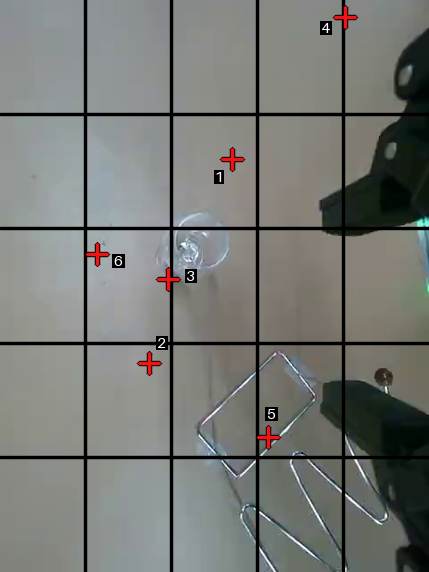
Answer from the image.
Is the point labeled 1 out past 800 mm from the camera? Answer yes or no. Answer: No
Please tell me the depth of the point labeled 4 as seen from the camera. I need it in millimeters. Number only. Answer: 672
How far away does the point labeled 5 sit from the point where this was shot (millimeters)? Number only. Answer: 598
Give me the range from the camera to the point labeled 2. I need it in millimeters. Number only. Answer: 553
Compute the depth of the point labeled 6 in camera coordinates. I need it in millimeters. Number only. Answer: 539
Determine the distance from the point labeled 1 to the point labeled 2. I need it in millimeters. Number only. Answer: 372
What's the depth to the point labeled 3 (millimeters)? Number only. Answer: 566
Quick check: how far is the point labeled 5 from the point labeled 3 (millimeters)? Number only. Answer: 324
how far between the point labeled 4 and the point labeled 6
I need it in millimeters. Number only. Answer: 661
